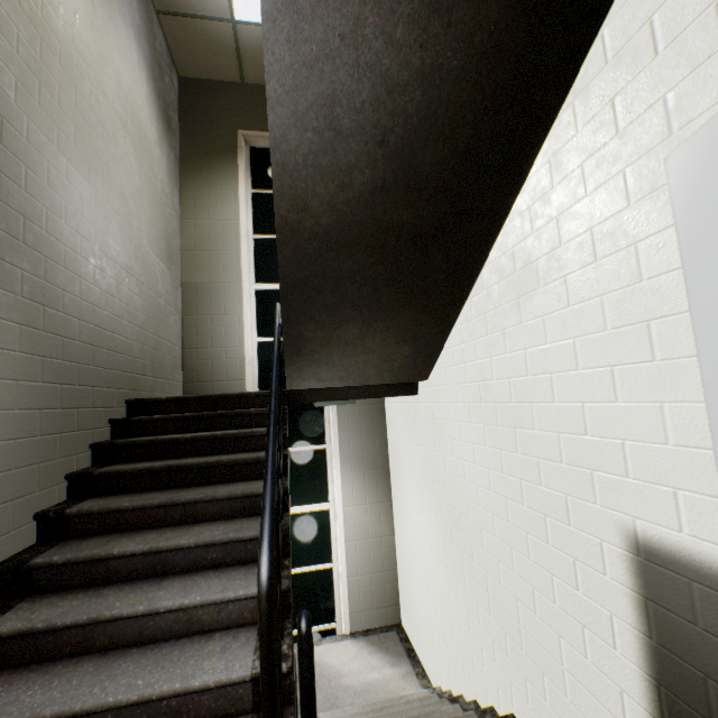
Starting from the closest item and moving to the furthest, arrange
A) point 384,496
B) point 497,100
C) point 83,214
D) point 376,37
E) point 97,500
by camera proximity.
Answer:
point 376,37
point 497,100
point 97,500
point 83,214
point 384,496

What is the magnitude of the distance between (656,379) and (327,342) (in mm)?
2250

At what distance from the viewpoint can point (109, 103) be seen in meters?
3.37

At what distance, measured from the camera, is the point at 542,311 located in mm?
2086

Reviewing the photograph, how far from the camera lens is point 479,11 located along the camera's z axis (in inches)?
59.7

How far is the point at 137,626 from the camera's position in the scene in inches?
66.9

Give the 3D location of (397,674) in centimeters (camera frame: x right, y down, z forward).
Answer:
(47, 383, 436)

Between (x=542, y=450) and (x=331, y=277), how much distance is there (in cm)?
176

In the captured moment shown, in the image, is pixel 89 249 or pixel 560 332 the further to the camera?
pixel 89 249

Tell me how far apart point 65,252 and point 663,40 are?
3523 millimetres

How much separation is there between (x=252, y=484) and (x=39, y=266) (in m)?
1.99

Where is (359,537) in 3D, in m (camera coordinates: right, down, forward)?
(0.01, 2.69, 5.41)

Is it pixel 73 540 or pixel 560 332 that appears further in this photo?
pixel 73 540

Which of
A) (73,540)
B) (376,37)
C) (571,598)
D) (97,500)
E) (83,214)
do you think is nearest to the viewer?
(376,37)

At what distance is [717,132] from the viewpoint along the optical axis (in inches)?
26.2

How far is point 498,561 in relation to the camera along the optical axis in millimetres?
2668

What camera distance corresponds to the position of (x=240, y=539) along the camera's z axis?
2072 millimetres

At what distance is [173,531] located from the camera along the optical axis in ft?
7.22

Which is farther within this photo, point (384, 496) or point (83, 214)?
point (384, 496)

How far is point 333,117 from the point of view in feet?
5.74

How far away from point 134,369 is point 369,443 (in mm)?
3367

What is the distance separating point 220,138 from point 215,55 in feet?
3.62

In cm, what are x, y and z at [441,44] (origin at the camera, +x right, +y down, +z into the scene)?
(36, -139, 158)
